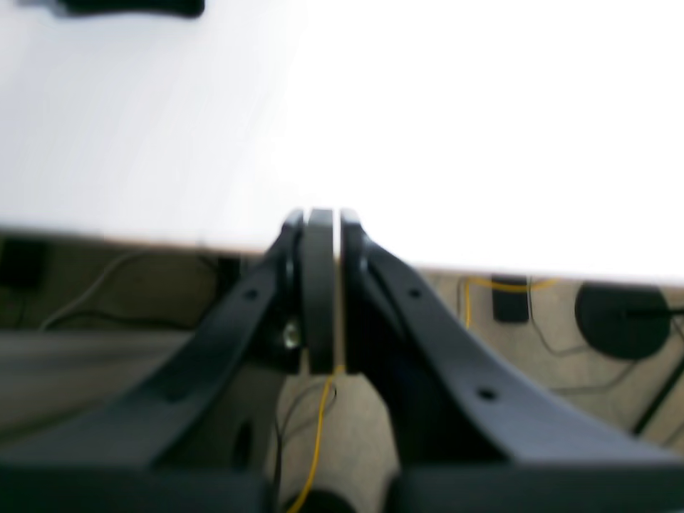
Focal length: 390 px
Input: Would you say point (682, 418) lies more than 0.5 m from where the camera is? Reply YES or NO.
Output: YES.
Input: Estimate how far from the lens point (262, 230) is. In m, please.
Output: 0.204 m.
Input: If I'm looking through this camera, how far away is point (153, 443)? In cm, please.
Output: 4.8 cm.
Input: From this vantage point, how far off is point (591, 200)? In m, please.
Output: 0.217 m.
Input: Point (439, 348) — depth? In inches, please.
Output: 2.6 in.
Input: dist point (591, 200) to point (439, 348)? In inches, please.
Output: 7.8 in.
